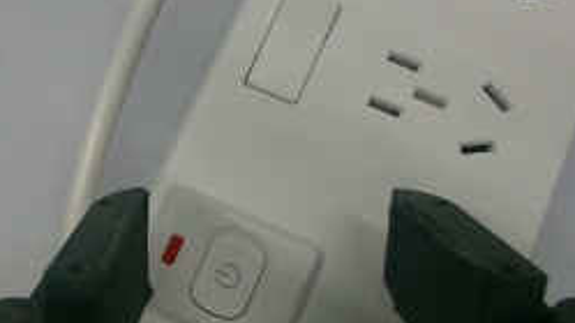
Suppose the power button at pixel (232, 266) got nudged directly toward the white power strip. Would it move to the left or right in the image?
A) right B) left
A) right
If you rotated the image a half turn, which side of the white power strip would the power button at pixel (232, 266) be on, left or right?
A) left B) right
B) right
